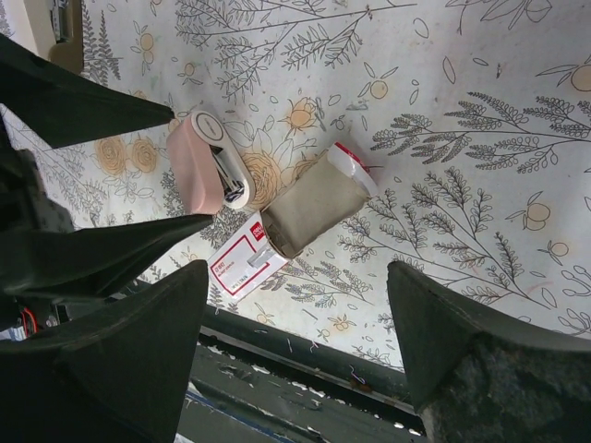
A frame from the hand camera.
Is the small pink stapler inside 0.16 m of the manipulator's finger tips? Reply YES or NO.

YES

